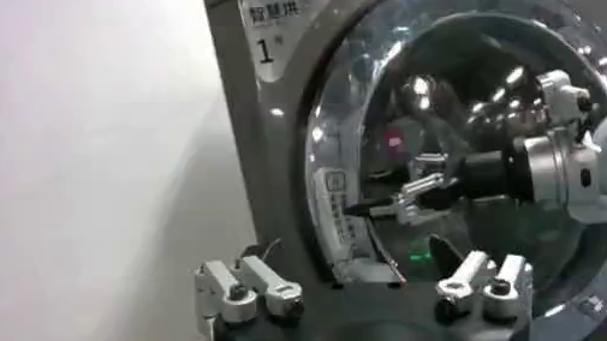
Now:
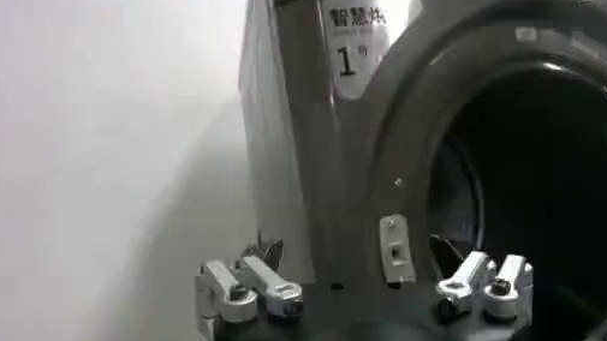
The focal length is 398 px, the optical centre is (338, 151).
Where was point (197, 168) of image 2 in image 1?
[197, 157]
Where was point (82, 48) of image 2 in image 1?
[84, 59]
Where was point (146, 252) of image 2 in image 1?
[158, 235]
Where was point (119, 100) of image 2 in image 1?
[122, 102]
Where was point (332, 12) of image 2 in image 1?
[251, 10]
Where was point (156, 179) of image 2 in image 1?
[161, 170]
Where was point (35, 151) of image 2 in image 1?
[54, 154]
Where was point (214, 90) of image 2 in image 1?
[206, 85]
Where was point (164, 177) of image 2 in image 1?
[168, 167]
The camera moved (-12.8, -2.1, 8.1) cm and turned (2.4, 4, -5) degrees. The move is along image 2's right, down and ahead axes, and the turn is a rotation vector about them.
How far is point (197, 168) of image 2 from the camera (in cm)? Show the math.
In image 1: (197, 157)
Lens distortion: small
Corrected for the turn = (197, 157) rotated by (-2.4, -4, 5) degrees = (164, 160)
Disparity in x = 164 - 197 = -33 px
Pixels from centre = 164 - 338 = -174 px
Depth = (focal length * move right - pixels from centre * move ahead) / disparity = (398 * (-12.8) - (-174) * 8.1) / (-33) = (-5094.4 - (-1409.4)) / (-33) = -3685 / (-33) = 111.7 cm
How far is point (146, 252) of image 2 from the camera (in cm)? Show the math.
In image 1: (158, 235)
Lens distortion: small
Corrected for the turn = (158, 235) rotated by (-2.4, -4, 5) degrees = (114, 238)
Disparity in x = 114 - 146 = -32 px
Pixels from centre = 114 - 338 = -224 px
Depth = (focal length * move right - pixels from centre * move ahead) / disparity = (398 * (-12.8) - (-224) * 8.1) / (-32) = (-5094.4 - (-1814.4)) / (-32) = -3280 / (-32) = 102.5 cm
